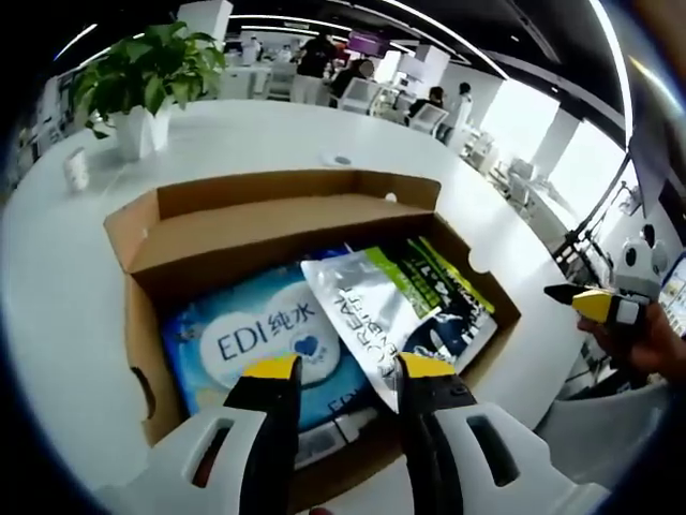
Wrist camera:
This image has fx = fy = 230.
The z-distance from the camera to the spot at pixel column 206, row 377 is 115 millimeters.
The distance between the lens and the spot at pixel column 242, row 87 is 2014 millimeters.
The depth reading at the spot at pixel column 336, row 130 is 624 millimeters.
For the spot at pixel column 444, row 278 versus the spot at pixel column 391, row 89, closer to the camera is the spot at pixel column 444, row 278.
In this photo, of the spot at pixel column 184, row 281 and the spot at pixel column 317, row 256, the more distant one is the spot at pixel column 317, row 256.
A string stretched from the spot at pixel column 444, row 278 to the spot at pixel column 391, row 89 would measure 4114 millimeters.
